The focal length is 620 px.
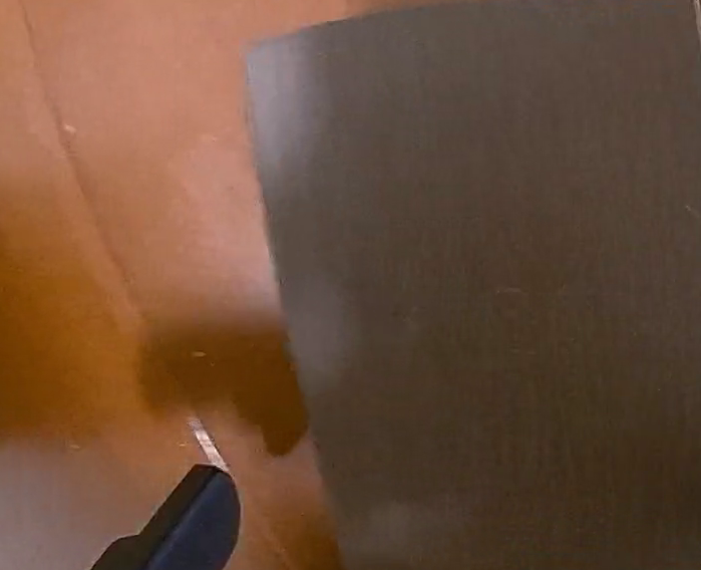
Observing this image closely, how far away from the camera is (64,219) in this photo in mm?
151

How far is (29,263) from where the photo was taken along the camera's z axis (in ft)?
0.510

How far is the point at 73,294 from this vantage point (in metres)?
0.154

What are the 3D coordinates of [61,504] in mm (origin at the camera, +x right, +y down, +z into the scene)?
(-91, 64, 166)

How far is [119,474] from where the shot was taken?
0.160 meters

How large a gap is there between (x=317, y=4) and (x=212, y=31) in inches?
1.03

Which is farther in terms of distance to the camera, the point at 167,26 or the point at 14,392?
the point at 14,392

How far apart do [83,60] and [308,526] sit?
0.439ft

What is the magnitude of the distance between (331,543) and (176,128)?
0.110m

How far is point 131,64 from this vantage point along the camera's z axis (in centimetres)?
14.3

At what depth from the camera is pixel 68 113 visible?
14.7cm

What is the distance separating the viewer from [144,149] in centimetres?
14.5

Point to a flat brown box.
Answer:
(508, 323)

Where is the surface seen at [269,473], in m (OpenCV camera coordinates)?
(-0.022, 0.047, 0.151)

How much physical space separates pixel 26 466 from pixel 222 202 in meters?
0.104

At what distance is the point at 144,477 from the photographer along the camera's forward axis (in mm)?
158
